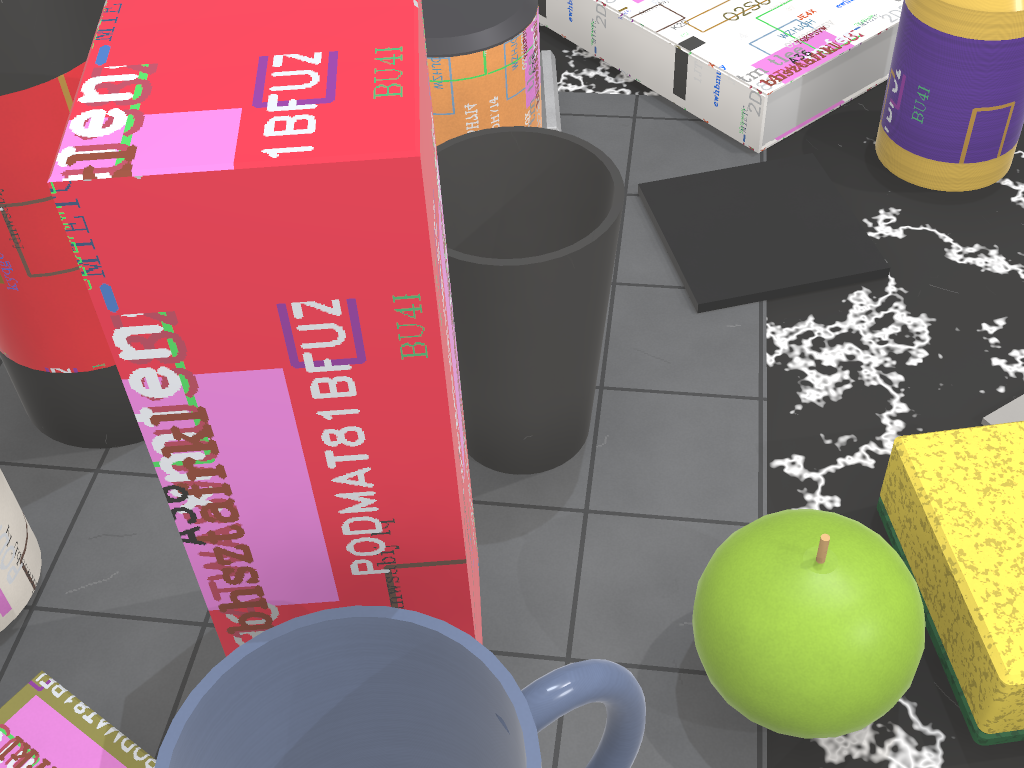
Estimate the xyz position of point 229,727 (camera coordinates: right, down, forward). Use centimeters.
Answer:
(-6.4, 7.8, 28.9)

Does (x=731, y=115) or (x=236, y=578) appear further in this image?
(x=731, y=115)

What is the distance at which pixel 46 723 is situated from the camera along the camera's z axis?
1.179 feet

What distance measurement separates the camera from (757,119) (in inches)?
22.32

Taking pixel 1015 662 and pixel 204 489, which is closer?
pixel 204 489

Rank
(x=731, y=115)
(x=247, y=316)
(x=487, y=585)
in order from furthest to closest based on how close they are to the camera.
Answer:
(x=731, y=115) > (x=487, y=585) > (x=247, y=316)

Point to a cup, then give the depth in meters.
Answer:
(528, 302), 0.381 meters

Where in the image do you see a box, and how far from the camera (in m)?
(280, 298), 0.245 m

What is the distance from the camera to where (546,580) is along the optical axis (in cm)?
42.0

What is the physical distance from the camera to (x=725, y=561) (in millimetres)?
361

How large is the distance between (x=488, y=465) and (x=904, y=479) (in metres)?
0.14

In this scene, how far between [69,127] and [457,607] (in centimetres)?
15.3

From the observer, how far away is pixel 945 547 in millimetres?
379

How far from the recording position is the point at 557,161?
0.42 metres

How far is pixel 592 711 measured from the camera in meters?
0.39

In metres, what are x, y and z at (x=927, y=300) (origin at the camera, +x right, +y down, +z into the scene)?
(0.166, -0.033, 0.506)

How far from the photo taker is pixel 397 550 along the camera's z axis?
0.999 ft

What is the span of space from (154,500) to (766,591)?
22.3 cm

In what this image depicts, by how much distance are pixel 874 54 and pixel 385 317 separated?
1.390ft
